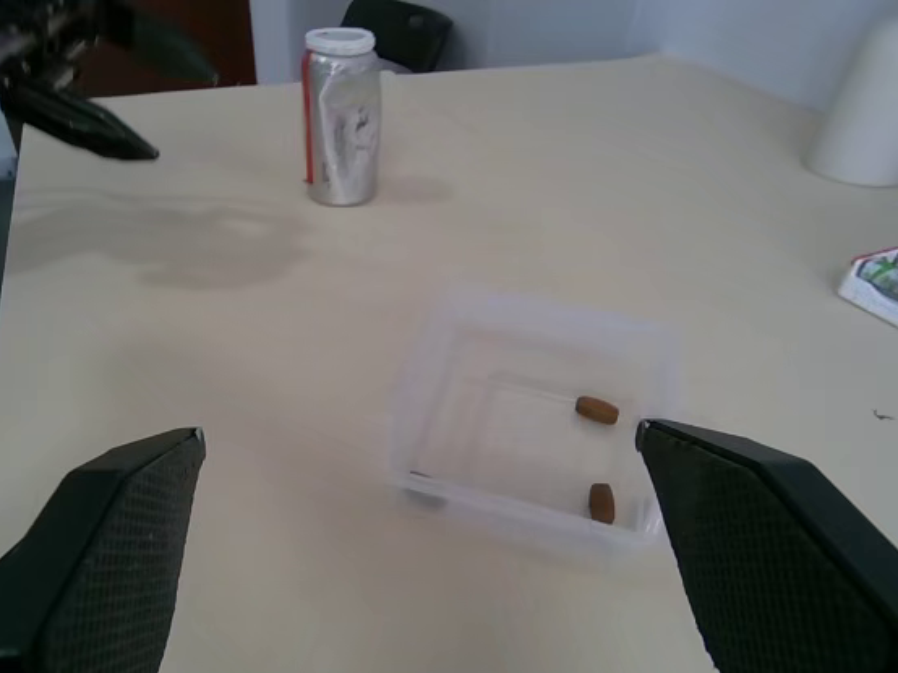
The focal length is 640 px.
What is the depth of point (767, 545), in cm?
7.0
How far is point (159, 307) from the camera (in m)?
0.351
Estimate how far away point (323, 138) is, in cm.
43.0
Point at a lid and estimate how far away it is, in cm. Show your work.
Location: (339, 41)
Opposite edges: (307, 42), (375, 42)
Size in pixels = 375 - 307 = 68 px
Actual size ≈ 4.3 cm
Distance from the camera = focal length · actual size / size in pixels = 640 · 4.3 / 68 = 40.5 cm
